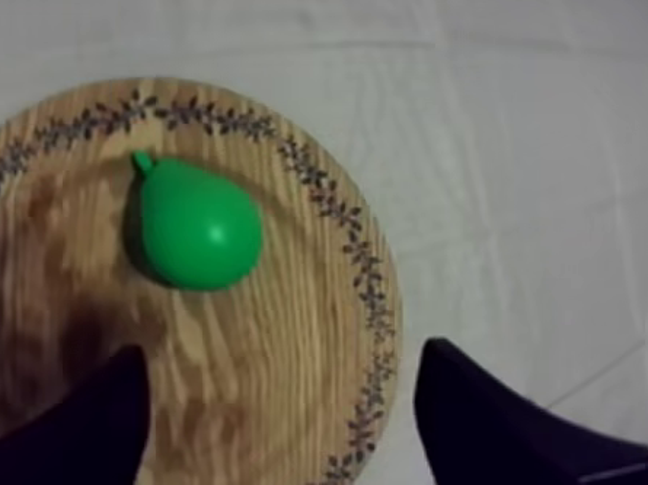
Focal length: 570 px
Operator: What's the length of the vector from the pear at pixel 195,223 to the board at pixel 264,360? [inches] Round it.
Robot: 4
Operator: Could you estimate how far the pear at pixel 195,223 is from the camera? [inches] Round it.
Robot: 12
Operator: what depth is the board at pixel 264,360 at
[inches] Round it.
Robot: 14
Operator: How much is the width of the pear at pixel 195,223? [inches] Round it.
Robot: 3
